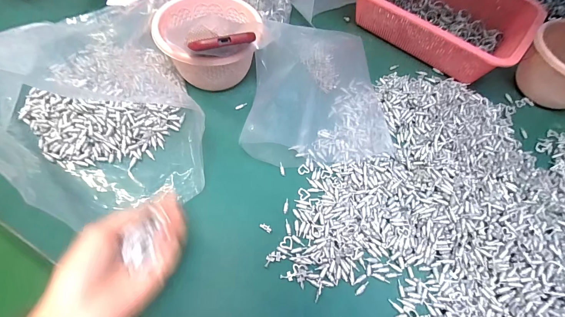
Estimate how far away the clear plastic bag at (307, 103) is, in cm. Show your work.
Edges: (239, 140), (392, 140)
Actual size ≈ 23.8 cm
Apparent size = 392 - 239 = 153 px
Focal length ≈ 290 px
Distance from the camera = focal length * actual size / apparent size = 290 * 23.8 / 153 = 45.1 cm
